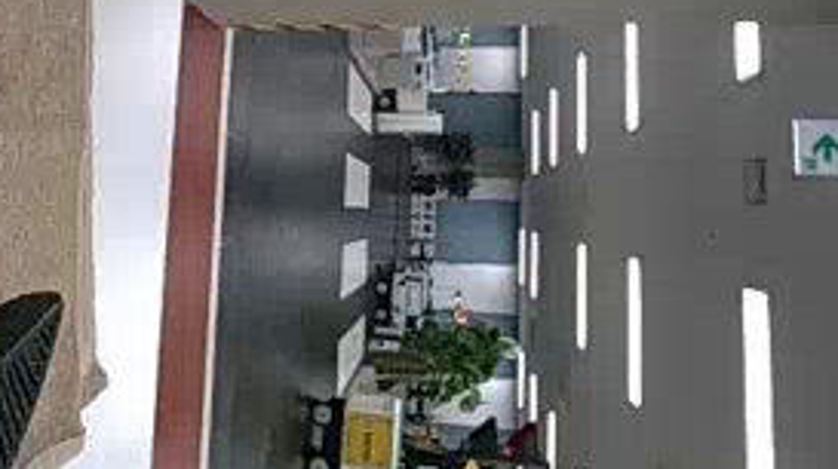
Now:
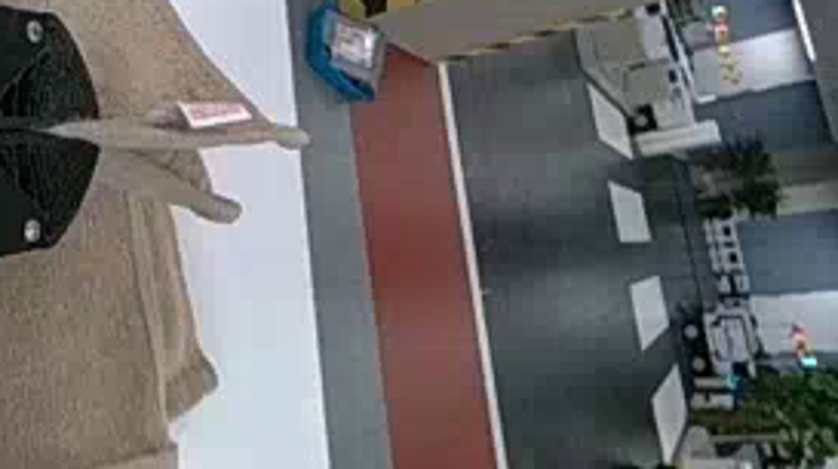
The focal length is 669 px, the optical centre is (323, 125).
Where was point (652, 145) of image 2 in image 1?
[388, 124]
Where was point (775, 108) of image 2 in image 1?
[487, 111]
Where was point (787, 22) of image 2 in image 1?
[512, 41]
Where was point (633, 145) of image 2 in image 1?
[374, 122]
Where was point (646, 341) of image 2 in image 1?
[345, 292]
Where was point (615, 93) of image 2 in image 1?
[369, 74]
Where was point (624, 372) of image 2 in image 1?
[322, 316]
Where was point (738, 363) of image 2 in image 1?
[410, 317]
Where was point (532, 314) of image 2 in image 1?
[259, 265]
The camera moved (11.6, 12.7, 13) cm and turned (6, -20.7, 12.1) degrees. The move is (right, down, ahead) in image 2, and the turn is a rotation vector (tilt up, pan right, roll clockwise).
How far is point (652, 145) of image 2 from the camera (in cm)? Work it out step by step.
In image 1: (388, 124)
Lens distortion: small
With the camera's turn undone = (388, 124) rotated by (-6, 20.7, -12.1) degrees = (658, 155)
Disparity in y = 155 - 145 = 10 px
Pixels from centre = 155 - 125 = 30 px
Depth = (focal length · move down - pixels from centre · move ahead) / disparity = (669 · 12.7 - 30 · 13) / 10 = (8496.3 - 390) / 10 = 8106.3 / 10 = 810.6 cm
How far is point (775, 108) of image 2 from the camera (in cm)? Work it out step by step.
In image 1: (487, 111)
Lens distortion: small
With the camera's turn undone = (487, 111) rotated by (-6, 20.7, -12.1) degrees = (780, 116)
Disparity in y = 116 - 108 = 8 px, too small to triangulate
Estimated depth ≈ 1220.5 cm
